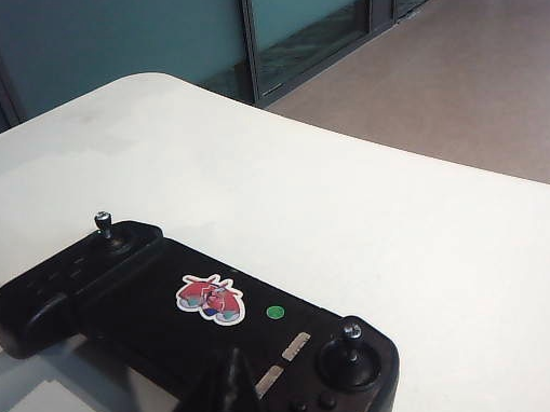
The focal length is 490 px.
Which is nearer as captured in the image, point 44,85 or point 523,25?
point 44,85

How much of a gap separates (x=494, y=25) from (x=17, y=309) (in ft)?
9.712

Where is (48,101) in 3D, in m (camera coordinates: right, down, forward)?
(-0.642, -0.296, 1.386)

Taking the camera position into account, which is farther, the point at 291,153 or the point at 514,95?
the point at 514,95

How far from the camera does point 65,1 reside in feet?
4.295

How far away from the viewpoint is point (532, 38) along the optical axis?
2.485 metres

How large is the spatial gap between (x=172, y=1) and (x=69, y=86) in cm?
45.0

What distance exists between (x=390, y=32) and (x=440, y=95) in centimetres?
82.5

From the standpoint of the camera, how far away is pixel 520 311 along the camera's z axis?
0.291 meters

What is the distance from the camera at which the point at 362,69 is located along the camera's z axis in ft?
7.858

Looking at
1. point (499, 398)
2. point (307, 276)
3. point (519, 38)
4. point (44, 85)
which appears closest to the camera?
point (499, 398)

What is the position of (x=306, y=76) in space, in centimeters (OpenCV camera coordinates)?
(15.2, -63.1, 235.5)

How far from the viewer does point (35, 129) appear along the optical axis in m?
0.534

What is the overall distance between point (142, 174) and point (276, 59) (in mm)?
1839

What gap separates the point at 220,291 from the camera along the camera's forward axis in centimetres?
28.7

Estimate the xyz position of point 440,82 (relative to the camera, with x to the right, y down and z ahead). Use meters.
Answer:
(0.745, -0.558, 2.197)

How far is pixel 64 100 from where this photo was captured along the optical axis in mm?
1422

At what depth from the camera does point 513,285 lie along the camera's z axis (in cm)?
30.7

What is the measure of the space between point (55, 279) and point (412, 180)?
271 mm

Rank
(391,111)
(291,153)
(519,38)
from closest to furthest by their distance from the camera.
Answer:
1. (291,153)
2. (391,111)
3. (519,38)

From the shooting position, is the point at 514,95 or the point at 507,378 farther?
the point at 514,95

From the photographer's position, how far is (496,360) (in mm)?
268

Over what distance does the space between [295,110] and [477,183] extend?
1.781 metres
